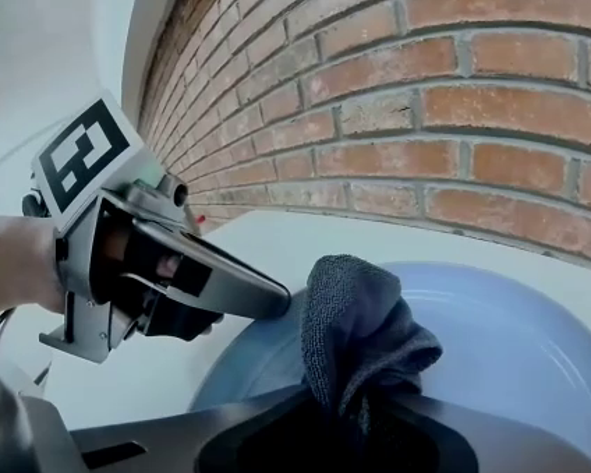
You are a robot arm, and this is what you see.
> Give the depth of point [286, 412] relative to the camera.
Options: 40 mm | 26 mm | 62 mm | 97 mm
62 mm
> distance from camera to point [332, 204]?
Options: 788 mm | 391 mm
391 mm
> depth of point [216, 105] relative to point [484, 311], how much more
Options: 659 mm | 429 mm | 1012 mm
429 mm
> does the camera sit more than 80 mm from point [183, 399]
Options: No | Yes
Yes
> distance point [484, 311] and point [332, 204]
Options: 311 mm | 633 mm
311 mm
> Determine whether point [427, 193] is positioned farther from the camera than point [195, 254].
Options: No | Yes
Yes
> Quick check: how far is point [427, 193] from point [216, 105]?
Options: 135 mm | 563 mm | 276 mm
563 mm
